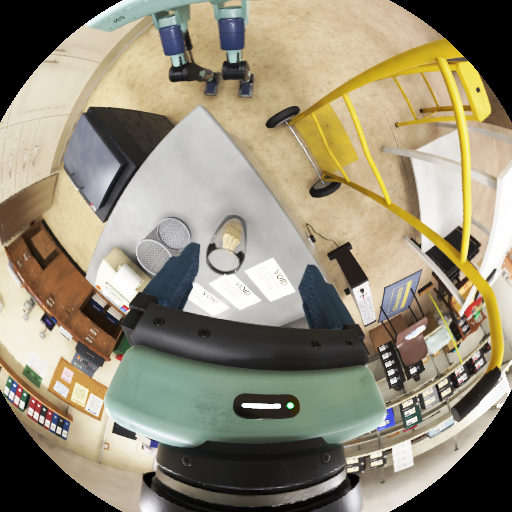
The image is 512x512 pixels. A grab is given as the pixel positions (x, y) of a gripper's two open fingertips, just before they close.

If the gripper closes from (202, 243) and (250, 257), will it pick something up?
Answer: Yes

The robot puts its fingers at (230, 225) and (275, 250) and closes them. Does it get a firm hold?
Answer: No

